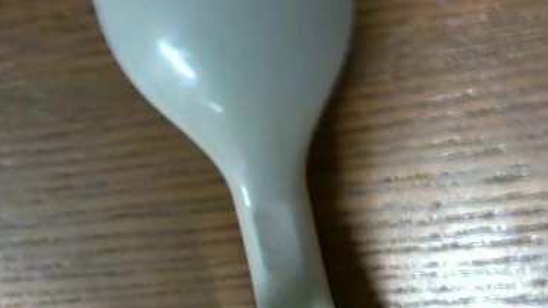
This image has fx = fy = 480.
camera to point <169, 151> distance pls
[cm] Roughly is fine.
8 centimeters
How far from the camera would you say point <260, 85> is, in cm? Roughly is fine.
7 centimeters
Depth of point <367, 8> from the viewer, in cm? Roughly is fine.
7 centimeters
the camera and point <361, 93> less than 4 centimeters apart? Answer yes or no.
no
If you stretched a string from point <260, 85> straight to point <361, 93>, how long would it be, in cm? Roughly is fine.
2 centimeters
Quick one: depth of point <257, 107>, in cm? Roughly is fine.
7 centimeters
Find out if point <347, 209> is farther than 10 centimeters from the camera
Answer yes or no.
no
